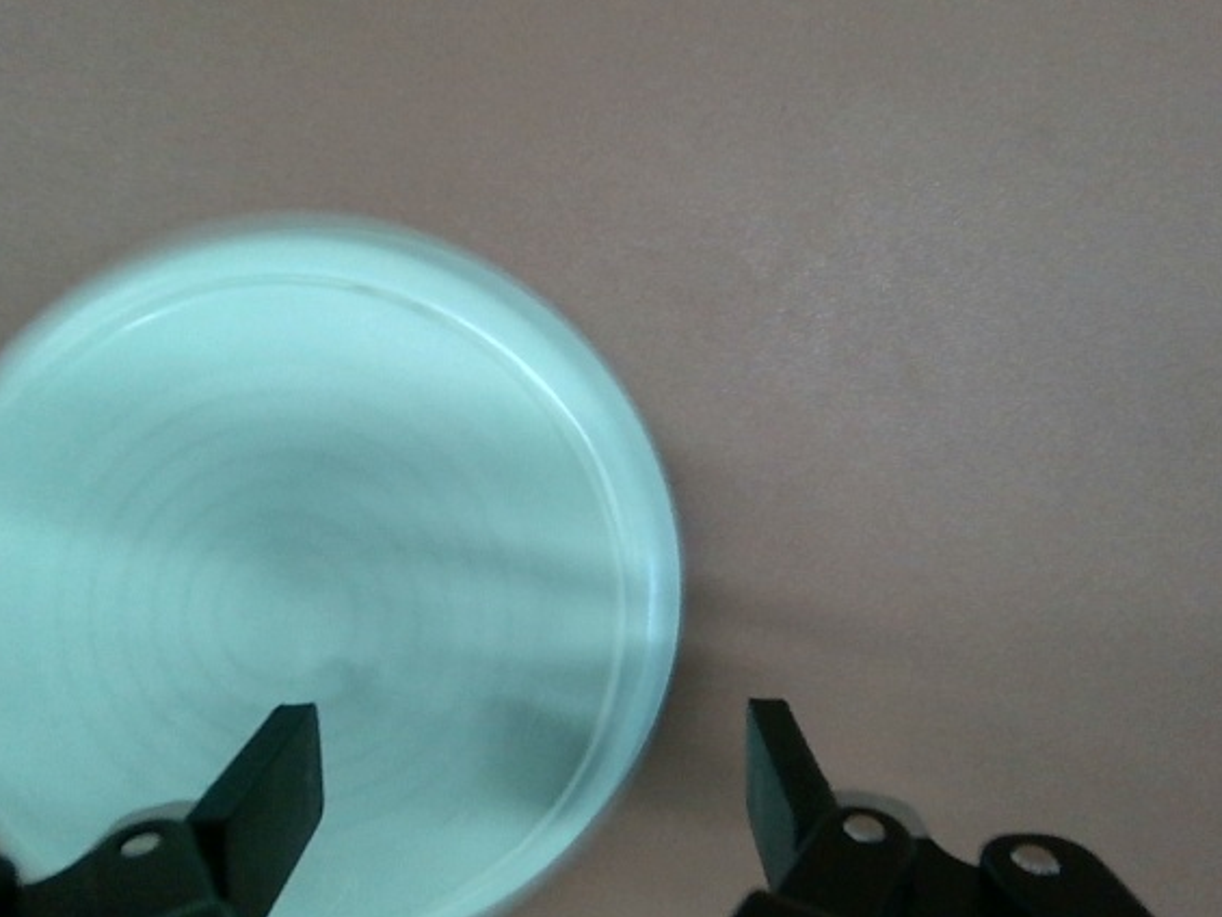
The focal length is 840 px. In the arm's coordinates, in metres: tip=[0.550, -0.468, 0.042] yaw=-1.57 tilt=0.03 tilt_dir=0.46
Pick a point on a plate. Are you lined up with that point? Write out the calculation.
Plate: pixel (301, 459)
Spot straight below the gripper: (547, 661)
Error right in the image ≈ -0.058 m
Error up in the image ≈ 0.049 m
Image right, in the arm's axes = (cos(yaw), sin(yaw)) = (cos(-1.57), sin(-1.57)) = (0.001, -1.000)
Image up, in the arm's axes = (-sin(yaw), cos(yaw)) = (1.000, 0.001)
Move = error right * image right + error up * image up = -0.058 * (0.001, -1.000) + 0.049 * (1.000, 0.001) = (0.049, 0.058) m
New position = tip + move = (0.550, -0.468) + (0.049, 0.058) = (0.599, -0.410) m
Length of the move = sqrt(0.049^2 + 0.058^2) = 0.076 m
Lined up (within 0.02 m)? 0.076 >= 0.02, so no
